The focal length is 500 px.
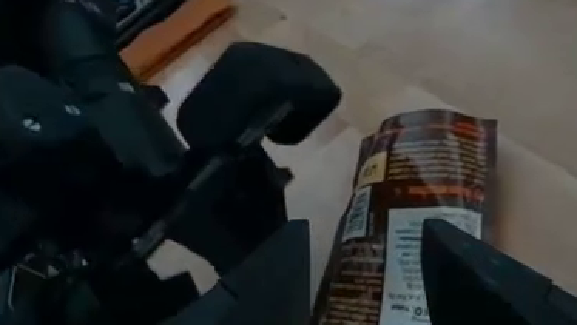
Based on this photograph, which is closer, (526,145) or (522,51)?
(526,145)

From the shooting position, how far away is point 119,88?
8.09 inches

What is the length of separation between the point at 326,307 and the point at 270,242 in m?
0.13

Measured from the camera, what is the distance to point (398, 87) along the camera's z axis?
299 millimetres

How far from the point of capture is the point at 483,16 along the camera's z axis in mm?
299

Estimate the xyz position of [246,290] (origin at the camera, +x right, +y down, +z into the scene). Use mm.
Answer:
(-6, 18, 71)

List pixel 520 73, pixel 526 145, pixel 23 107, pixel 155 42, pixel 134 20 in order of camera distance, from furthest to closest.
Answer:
1. pixel 134 20
2. pixel 155 42
3. pixel 520 73
4. pixel 526 145
5. pixel 23 107

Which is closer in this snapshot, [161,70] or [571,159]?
[571,159]

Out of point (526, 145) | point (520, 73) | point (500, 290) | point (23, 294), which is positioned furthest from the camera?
point (23, 294)

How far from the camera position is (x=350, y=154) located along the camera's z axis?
283 millimetres

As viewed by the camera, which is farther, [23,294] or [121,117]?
[23,294]

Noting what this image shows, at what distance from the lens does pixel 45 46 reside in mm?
216

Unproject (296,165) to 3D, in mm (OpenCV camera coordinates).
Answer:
(6, 2, 304)

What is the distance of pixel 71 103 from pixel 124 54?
47.0cm

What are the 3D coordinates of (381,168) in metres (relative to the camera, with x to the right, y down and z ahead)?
(0.043, 0.003, 0.228)

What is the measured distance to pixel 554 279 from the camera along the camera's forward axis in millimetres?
174

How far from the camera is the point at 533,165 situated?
0.21 m

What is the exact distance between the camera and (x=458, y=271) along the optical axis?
0.08 meters

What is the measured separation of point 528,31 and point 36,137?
0.24 meters

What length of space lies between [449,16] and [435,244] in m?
0.26

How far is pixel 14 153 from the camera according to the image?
5.96 inches

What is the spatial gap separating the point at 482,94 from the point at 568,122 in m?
0.05

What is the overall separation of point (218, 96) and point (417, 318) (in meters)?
0.11
